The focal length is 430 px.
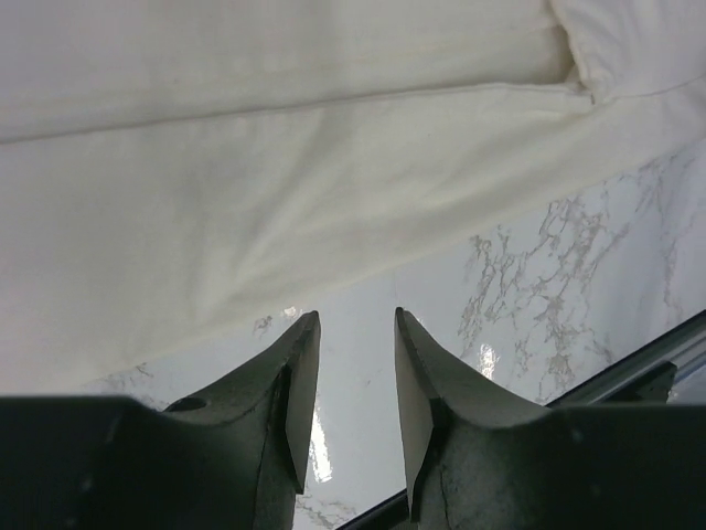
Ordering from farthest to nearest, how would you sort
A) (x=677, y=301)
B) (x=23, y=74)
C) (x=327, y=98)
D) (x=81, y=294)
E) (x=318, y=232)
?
(x=677, y=301), (x=318, y=232), (x=327, y=98), (x=81, y=294), (x=23, y=74)

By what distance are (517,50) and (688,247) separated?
1.089 ft

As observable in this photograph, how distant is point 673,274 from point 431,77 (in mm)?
377

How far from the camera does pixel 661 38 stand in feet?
0.986

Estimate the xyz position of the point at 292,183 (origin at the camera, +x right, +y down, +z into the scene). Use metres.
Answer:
(-0.032, -0.040, 0.210)

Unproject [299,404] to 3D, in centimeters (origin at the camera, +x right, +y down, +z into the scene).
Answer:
(-1.4, 3.2, 10.0)

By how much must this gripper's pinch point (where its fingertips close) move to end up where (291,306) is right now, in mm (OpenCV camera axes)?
(-35, 3, 86)

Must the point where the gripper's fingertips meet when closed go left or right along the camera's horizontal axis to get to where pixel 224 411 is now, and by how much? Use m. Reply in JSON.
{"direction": "left", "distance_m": 0.019}

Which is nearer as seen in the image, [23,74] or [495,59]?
[23,74]

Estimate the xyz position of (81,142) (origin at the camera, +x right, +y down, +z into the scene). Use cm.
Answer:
(-10.7, -4.8, 16.4)

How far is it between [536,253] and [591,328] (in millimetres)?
136

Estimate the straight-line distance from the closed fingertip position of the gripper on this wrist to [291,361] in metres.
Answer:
0.053

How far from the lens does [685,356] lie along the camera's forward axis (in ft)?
1.741

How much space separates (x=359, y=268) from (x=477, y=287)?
10.0cm

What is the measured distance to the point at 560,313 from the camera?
367mm

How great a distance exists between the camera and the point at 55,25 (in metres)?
0.149

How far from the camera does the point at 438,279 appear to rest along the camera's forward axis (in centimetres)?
28.2

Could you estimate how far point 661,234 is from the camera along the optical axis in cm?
40.1

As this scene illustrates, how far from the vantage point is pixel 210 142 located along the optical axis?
186mm

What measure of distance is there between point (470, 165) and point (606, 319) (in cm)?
25.3

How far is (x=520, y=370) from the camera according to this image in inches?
14.56

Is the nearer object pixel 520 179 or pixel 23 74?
pixel 23 74

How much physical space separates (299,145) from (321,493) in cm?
23.9

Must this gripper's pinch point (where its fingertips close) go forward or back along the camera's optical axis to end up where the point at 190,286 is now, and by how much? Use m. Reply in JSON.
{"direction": "forward", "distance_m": 0.056}

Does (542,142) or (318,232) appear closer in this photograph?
(318,232)

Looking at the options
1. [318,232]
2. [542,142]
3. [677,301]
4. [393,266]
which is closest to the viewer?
[318,232]

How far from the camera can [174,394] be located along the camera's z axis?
222 millimetres
